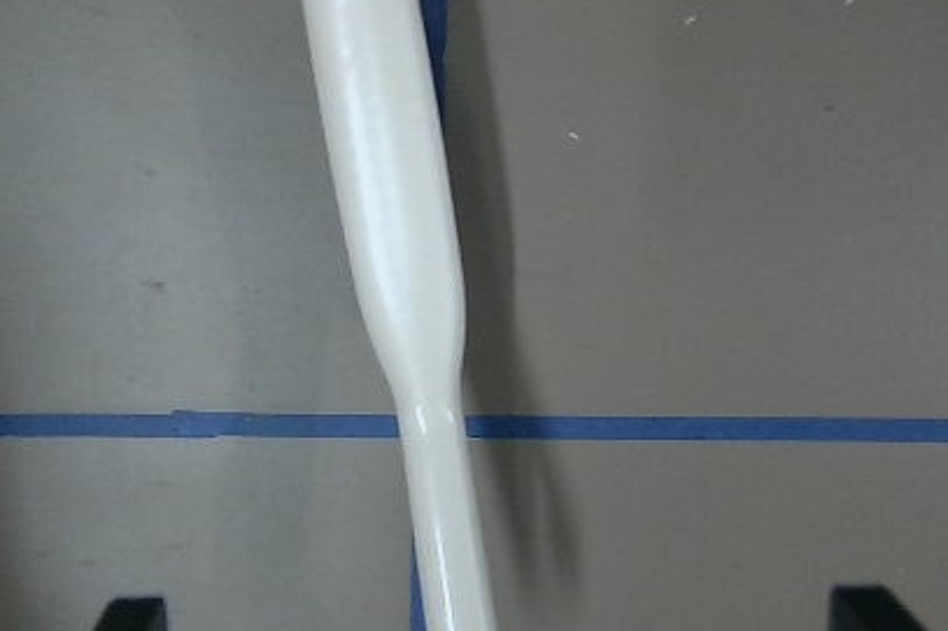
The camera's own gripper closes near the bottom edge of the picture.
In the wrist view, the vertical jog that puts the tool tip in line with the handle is 8.1 centimeters up.
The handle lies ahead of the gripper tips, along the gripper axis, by 20.6 centimeters.
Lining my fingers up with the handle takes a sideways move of 2.6 centimeters to the left.
